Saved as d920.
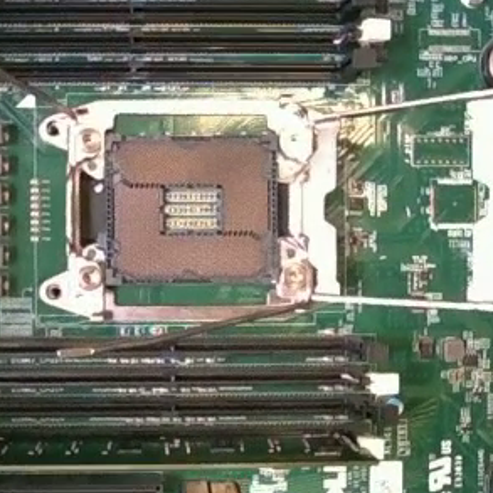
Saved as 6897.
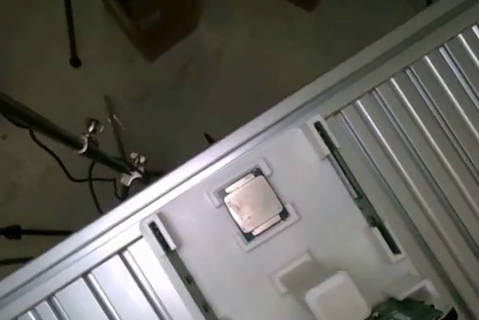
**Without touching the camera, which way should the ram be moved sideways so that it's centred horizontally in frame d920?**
Right

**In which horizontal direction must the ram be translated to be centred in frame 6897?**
Left

